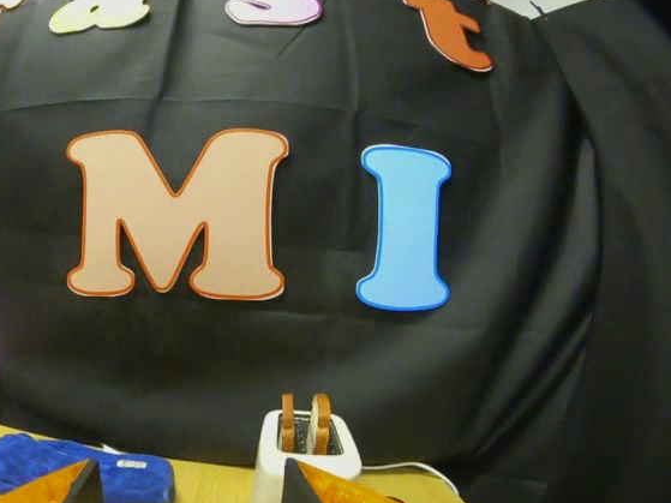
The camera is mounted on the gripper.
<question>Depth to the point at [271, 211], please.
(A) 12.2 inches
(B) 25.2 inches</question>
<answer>(B)</answer>
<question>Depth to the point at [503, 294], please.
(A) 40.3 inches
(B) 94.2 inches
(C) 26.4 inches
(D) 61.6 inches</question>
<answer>(C)</answer>
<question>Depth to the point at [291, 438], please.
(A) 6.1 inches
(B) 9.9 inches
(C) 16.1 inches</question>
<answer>(C)</answer>
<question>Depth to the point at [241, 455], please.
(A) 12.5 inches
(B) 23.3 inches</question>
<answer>(B)</answer>
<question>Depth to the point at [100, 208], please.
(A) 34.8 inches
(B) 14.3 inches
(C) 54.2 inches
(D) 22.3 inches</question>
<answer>(D)</answer>
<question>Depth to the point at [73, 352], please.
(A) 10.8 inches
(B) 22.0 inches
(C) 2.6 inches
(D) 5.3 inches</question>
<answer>(B)</answer>
